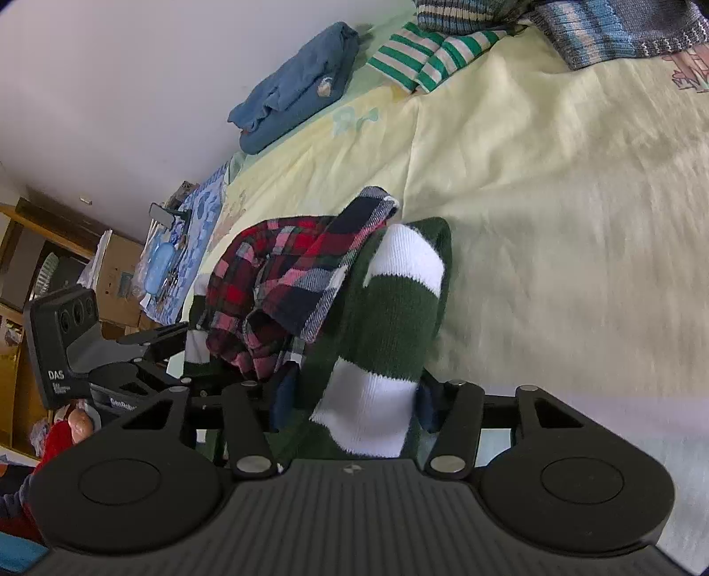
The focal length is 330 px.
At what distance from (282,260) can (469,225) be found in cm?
11.8

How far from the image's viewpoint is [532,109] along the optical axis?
16.9 centimetres

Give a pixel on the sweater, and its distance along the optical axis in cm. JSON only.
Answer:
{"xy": [390, 319], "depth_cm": 10.7}

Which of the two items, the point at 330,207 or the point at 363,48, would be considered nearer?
the point at 330,207

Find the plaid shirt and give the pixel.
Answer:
[284,284]

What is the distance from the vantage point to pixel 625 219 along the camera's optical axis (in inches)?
4.44

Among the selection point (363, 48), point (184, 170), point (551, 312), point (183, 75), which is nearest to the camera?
point (551, 312)

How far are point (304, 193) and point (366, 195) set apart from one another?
0.188 meters

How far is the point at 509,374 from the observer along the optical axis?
0.134 m

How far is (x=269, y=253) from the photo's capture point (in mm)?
225

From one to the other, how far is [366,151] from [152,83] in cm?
72.5

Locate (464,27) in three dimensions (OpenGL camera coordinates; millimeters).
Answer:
(100, 236, -217)

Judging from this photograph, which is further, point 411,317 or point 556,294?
point 556,294

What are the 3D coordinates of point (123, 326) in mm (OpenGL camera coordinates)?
(-1037, -172, -1219)

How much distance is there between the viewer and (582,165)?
0.445ft

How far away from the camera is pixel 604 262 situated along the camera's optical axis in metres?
0.117

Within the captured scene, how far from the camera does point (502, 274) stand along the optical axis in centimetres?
15.3

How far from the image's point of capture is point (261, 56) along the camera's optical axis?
51.8cm

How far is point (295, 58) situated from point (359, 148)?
297 mm
